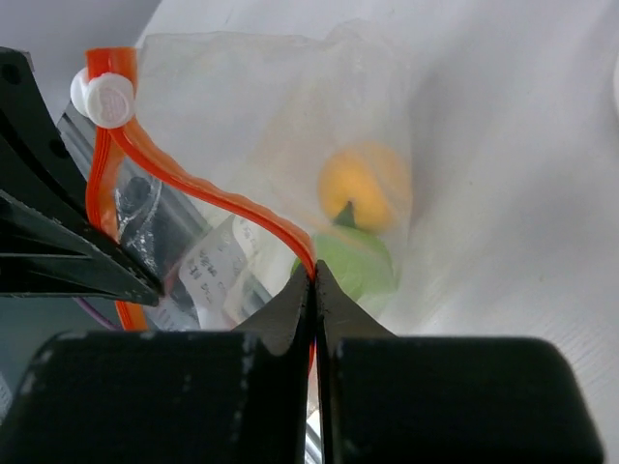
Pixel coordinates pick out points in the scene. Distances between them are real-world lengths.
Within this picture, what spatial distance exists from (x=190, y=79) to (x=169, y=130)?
0.203 ft

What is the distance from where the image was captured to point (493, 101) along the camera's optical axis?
351 millimetres

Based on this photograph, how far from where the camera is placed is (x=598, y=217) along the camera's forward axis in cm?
31.6

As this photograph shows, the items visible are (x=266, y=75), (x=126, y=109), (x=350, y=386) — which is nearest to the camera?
(x=350, y=386)

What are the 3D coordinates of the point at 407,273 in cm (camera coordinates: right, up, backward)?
(9.4, -3.9, -37.8)

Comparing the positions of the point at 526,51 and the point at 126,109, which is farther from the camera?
the point at 526,51

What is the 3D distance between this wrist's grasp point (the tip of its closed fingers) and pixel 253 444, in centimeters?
10.6

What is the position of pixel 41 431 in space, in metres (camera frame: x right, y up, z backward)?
(-0.022, -0.016, -0.030)

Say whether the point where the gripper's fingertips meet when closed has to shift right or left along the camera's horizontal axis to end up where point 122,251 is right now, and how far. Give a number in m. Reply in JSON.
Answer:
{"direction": "left", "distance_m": 0.092}

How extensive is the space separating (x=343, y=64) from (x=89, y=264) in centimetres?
33.5

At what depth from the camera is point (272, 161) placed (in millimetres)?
404

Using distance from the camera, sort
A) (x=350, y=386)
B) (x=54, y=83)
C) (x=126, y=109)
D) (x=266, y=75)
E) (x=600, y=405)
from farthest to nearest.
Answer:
1. (x=54, y=83)
2. (x=266, y=75)
3. (x=600, y=405)
4. (x=126, y=109)
5. (x=350, y=386)

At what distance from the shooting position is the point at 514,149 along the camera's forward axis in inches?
13.49

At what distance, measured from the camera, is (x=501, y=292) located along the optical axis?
344 millimetres

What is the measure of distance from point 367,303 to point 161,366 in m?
0.349

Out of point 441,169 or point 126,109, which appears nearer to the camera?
point 126,109

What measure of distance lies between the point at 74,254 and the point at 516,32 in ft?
1.298

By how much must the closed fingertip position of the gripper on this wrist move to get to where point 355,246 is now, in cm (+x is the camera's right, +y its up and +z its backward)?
(4.0, 0.6, -20.9)

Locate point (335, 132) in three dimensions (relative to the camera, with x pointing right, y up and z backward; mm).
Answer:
(22, 107, -400)

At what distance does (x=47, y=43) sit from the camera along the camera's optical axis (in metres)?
0.555

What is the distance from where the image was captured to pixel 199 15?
496mm

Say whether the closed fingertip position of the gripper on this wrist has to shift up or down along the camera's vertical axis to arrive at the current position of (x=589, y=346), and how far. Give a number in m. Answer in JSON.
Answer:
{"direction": "down", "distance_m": 0.078}

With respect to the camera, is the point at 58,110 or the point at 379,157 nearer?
the point at 379,157

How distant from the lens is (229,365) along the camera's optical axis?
3.4cm

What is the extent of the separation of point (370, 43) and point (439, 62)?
0.077 meters

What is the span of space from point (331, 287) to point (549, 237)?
289 millimetres

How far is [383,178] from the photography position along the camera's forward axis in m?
0.365
